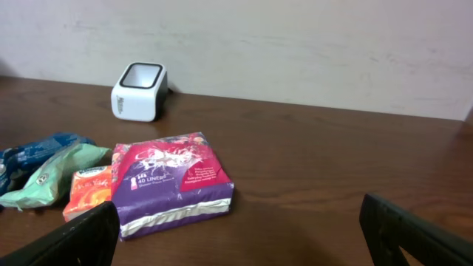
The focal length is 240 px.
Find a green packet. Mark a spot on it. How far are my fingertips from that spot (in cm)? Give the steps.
Where the fingertips would meet: at (233, 220), depth ≈ 9.5 cm
Green packet: at (46, 187), depth ≈ 25.7 cm
Forward = object depth - fingertip depth = 25.7 - 9.5 = 16.2 cm
Right of the fingertips ≈ -20.3 cm
Down from the fingertips ≈ 2.5 cm
Total distance = √(forward² + right² + down²) = √(16.2² + (-20.3)² + 2.5²) = 26.1 cm
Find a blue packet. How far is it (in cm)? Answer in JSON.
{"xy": [24, 158], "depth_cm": 31.4}
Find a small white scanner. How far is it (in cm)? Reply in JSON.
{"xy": [140, 89], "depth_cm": 46.2}
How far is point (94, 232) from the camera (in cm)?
8.0
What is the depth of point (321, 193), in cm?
34.5
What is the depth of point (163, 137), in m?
0.444
